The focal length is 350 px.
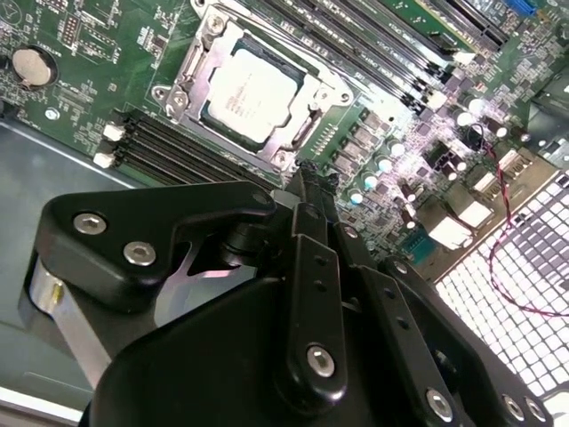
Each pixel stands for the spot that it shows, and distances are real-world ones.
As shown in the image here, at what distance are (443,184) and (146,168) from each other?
19.7 centimetres

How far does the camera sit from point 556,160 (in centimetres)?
19.5

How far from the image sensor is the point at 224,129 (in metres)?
0.215

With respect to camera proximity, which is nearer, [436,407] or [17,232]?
[436,407]

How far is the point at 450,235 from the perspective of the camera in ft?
0.731

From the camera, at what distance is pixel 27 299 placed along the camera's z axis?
78mm

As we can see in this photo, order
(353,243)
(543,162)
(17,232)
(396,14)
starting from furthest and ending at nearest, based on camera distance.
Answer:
1. (17,232)
2. (543,162)
3. (396,14)
4. (353,243)

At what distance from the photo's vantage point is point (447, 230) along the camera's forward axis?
221mm

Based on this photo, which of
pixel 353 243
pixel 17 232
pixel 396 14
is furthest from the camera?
pixel 17 232

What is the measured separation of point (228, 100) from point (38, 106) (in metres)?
0.118

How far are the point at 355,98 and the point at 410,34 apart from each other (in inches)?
1.70

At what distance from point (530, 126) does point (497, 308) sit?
11.2cm

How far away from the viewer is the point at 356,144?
21.7 centimetres

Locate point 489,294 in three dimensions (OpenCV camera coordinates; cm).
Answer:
(11.6, 4.7, 19.6)

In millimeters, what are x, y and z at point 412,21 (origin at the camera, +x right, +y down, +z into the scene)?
(65, -96, 177)

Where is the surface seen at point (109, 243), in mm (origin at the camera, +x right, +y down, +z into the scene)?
(-34, 6, 70)

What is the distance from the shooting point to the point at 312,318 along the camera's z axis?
2.80 inches

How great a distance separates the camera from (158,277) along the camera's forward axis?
69 mm

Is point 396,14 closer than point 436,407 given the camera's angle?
No

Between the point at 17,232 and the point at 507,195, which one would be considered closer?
the point at 507,195

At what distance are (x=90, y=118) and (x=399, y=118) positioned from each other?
0.190m

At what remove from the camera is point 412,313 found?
0.104m

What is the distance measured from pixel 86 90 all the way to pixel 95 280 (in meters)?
0.182
